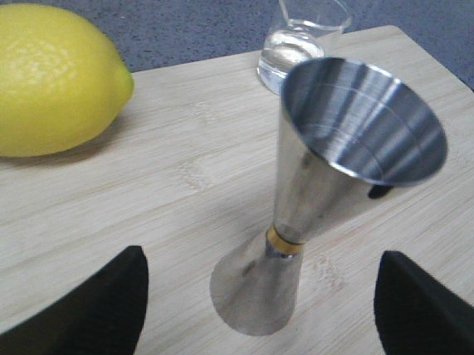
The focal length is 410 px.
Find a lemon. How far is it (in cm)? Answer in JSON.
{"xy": [67, 80], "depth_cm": 16.5}
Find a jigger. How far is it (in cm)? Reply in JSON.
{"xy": [360, 139], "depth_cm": 13.6}
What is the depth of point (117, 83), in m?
0.185
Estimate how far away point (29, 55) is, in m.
0.158
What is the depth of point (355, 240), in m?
0.227
